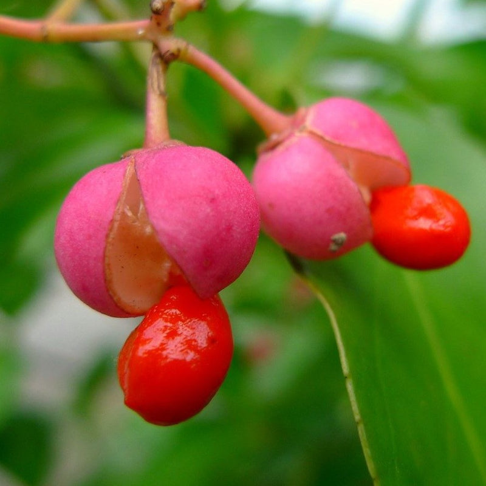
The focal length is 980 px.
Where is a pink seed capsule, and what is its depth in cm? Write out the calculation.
Pixel: (156, 229)
Edges: (58, 262), (253, 196)
Span in the image = √((253 − 58)² + (262 − 196)²) = 206 px
Physical span ≈ 1.0 cm
Depth = focal length × physical span ÷ span in the image = 980 × 1.0 ÷ 206 = 4.8 cm
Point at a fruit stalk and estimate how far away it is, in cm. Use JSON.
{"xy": [227, 83], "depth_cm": 5.7}
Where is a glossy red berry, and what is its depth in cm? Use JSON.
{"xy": [176, 357], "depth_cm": 4.9}
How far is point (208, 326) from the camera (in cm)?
5.1
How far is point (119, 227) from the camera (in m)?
0.05
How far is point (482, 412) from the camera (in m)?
0.06
